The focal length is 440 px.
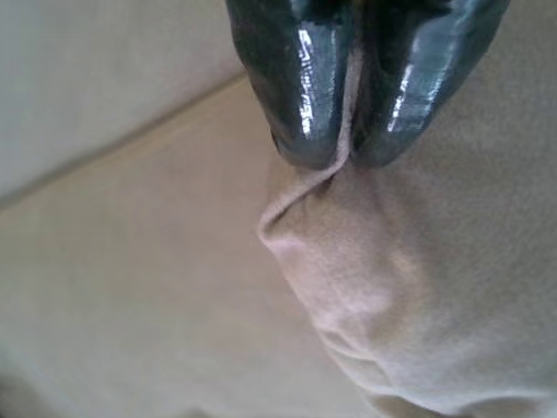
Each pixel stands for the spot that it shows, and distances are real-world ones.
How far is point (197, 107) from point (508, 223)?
206mm

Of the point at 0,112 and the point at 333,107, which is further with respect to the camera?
the point at 0,112

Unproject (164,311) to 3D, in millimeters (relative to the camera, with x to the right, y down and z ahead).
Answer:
(-95, 85, 376)

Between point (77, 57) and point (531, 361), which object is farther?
point (77, 57)

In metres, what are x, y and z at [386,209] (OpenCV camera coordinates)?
(0.027, 0.000, 0.106)

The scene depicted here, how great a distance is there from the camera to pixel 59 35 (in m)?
0.280

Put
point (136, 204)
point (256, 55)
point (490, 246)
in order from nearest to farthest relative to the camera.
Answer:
1. point (256, 55)
2. point (490, 246)
3. point (136, 204)

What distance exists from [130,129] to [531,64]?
0.886 ft

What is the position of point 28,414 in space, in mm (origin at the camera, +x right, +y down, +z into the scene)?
(-469, 386, 856)

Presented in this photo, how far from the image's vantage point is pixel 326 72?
0.060 metres

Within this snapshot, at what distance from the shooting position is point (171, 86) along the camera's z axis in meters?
0.270

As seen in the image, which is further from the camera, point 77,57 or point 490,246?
point 77,57

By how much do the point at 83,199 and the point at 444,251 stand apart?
0.331m

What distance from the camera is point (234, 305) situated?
32.8cm

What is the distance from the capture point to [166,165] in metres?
0.301

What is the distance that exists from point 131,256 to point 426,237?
0.299 m

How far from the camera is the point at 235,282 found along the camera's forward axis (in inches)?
12.36

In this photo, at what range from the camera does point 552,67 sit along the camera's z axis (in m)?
0.096

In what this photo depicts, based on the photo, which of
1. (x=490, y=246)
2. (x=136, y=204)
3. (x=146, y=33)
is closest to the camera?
(x=490, y=246)

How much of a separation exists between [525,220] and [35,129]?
13.98 inches

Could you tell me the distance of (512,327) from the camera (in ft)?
0.372

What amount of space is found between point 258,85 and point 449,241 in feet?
0.215

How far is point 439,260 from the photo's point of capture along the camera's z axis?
10.8 cm
